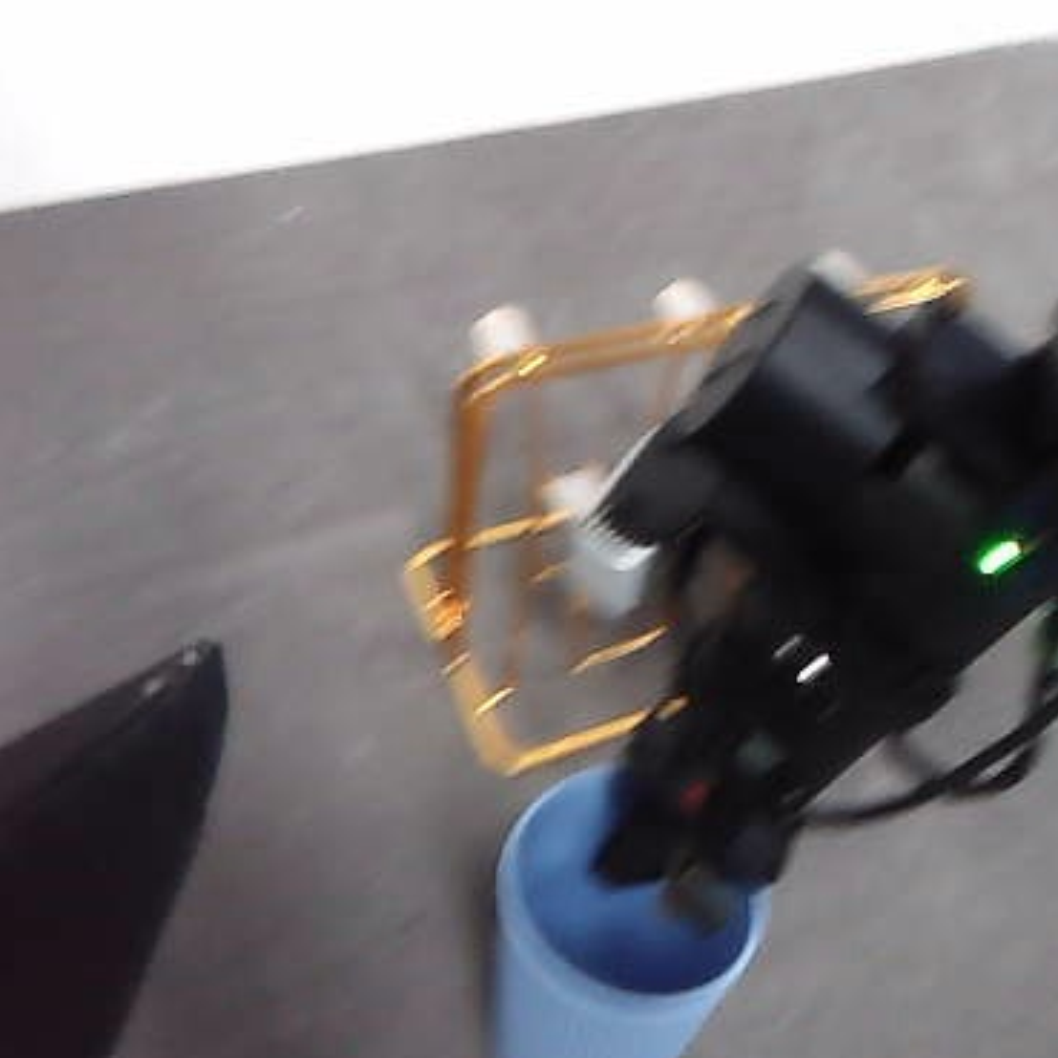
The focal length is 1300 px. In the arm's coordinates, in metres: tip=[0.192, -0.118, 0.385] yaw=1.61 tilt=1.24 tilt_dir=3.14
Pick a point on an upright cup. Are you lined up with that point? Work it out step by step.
Upright cup: at (606, 1002)
Spot straight below the gripper: below the picture
Gap right in the picture ~ 0.019 m
Gap up in the picture ~ 0.097 m
Picture right, in the arm's axes = (cos(yaw), sin(yaw)) = (cos(1.61), sin(1.61)) = (-0.039, 0.999)
Picture up, in the arm's axes = (-sin(yaw), cos(yaw)) = (-0.999, -0.039)
Move = gap right * picture right + gap up * picture up = 0.019 * (-0.039, 0.999) + 0.097 * (-0.999, -0.039) = (-0.098, 0.015) m
New position = tip + move = (0.192, -0.118) + (-0.098, 0.015) = (0.094, -0.103) m
Distance to move = sqrt((-0.098)**2 + 0.015**2) = 0.099 m
Lined up (within 0.02 m)? 0.099 >= 0.02, so no
